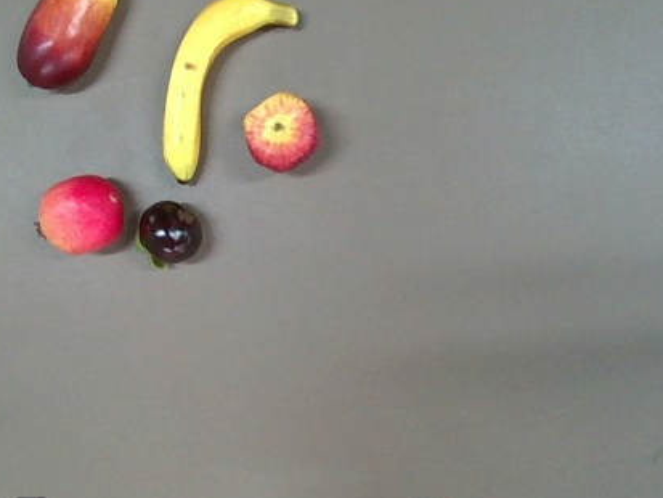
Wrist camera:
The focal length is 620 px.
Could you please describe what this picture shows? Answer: Several pieces of fruit, including a yellow banana and some reddish and dark purple ones, lie on a plain grey surface.
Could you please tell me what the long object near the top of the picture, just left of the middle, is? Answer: It is a banana.
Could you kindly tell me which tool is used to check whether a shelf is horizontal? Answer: A spirit level
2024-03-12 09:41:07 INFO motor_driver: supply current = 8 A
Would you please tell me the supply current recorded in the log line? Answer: The supply current recorded is 8 A.
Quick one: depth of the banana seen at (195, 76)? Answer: 577 mm
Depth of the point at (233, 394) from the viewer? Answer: 637 mm
